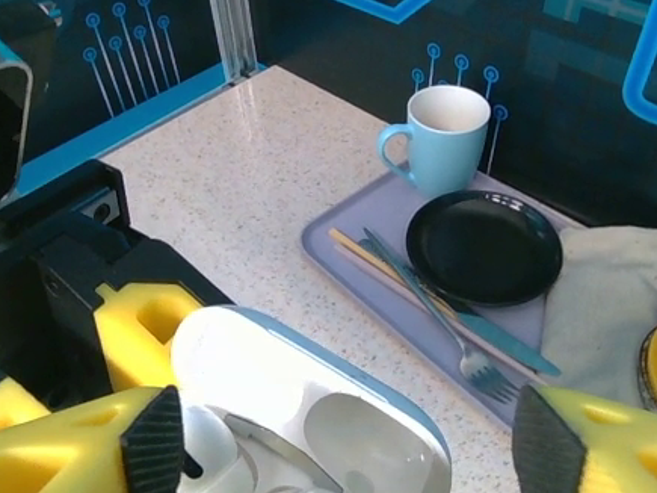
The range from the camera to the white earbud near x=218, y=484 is 10.5 cm.
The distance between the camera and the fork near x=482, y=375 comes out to 48.9 cm.
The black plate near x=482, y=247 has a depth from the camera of 58.7 cm.
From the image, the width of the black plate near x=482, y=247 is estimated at 14.8 cm.
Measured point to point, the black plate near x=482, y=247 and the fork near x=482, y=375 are 14.1 cm apart.
